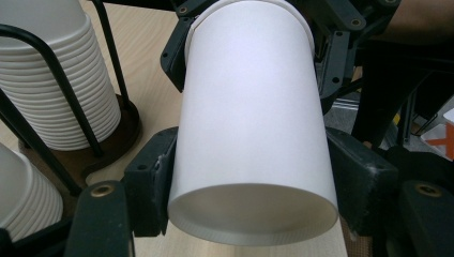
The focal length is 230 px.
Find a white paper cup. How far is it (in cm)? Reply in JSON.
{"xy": [253, 197], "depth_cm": 6.4}
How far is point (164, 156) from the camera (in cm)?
7.3
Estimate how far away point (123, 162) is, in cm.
21.9
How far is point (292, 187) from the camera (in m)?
0.058
